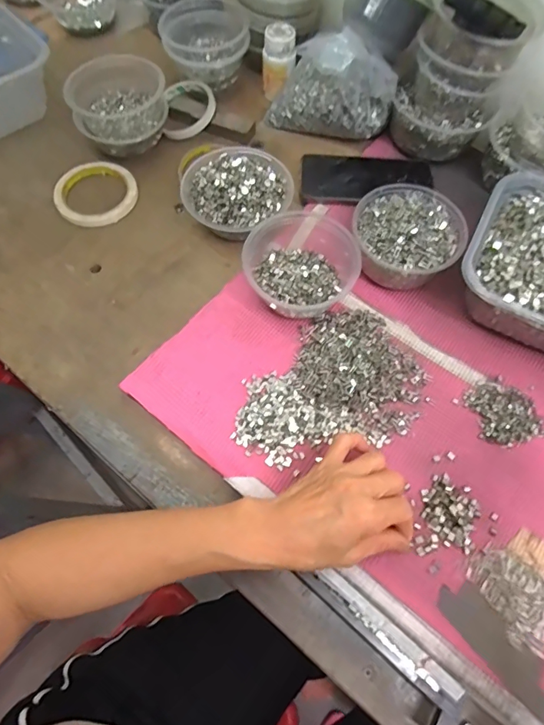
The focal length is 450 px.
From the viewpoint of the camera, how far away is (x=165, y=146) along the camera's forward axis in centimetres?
58.6

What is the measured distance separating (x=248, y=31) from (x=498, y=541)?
65.7cm

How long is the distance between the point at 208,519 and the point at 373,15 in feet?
1.877

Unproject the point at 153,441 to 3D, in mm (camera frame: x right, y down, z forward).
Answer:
(-113, 76, 428)

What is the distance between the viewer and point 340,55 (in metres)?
0.501

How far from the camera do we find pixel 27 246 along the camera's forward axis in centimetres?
52.6

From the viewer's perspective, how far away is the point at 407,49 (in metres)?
0.534

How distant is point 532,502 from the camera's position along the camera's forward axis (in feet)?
1.325

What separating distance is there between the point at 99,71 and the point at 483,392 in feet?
1.883

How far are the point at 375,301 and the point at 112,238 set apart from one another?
317 mm

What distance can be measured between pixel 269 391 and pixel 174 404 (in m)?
0.093

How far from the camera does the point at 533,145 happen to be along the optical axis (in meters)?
0.492

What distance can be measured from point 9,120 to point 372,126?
0.482m

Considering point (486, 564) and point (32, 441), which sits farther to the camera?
point (32, 441)

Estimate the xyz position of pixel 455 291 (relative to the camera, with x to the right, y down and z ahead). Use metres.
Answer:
(0.198, -0.077, 0.484)

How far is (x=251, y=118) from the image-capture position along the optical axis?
0.615 m

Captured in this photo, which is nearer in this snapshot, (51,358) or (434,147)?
(51,358)

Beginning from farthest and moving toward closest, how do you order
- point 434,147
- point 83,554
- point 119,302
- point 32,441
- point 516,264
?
point 32,441
point 434,147
point 119,302
point 516,264
point 83,554

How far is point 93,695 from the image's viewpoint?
47.1 cm

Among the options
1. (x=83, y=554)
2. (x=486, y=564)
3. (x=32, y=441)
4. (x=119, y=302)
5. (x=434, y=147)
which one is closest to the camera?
(x=83, y=554)

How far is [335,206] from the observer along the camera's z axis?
54.4 centimetres

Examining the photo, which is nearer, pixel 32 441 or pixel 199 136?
pixel 199 136

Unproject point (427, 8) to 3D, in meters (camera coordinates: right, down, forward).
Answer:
(0.172, -0.393, 0.497)
